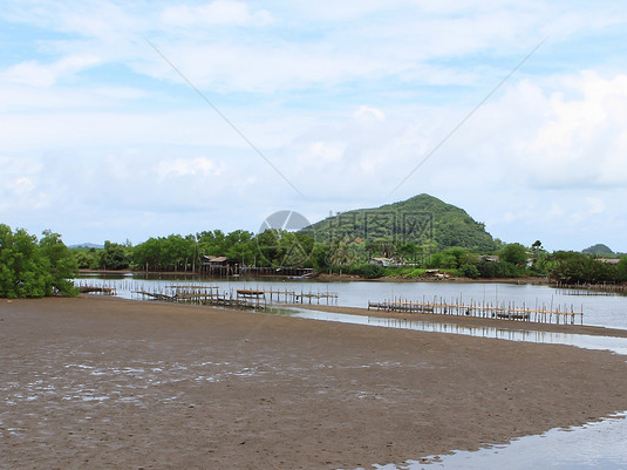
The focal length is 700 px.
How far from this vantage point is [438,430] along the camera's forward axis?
44.9 ft

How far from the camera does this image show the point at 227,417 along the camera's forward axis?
14043 millimetres

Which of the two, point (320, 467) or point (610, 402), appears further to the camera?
point (610, 402)

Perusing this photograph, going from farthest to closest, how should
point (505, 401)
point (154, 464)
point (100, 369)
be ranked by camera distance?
point (100, 369) → point (505, 401) → point (154, 464)

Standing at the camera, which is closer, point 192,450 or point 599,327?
point 192,450

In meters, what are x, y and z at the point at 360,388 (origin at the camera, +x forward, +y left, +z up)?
(17.63, -1.20, -3.91)

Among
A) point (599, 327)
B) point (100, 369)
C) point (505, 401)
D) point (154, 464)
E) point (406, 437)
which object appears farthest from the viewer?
point (599, 327)

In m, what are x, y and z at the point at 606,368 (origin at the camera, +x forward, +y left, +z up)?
(22.15, -9.53, -4.34)

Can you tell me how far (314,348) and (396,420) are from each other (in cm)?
1110

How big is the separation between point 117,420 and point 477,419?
741cm

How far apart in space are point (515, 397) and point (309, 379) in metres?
5.42

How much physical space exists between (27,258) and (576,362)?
1613 inches

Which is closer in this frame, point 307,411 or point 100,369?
point 307,411

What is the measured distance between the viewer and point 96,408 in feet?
48.4

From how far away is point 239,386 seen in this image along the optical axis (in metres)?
17.5

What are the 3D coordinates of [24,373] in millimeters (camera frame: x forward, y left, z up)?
(18733, 7630, -3656)

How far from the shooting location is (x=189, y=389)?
16918mm

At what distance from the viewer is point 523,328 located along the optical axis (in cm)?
3809

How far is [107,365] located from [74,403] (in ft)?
18.0

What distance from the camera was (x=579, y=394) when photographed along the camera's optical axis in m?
17.6

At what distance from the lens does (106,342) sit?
2562cm

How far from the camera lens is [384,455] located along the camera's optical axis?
11995 millimetres

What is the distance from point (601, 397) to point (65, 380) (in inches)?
536
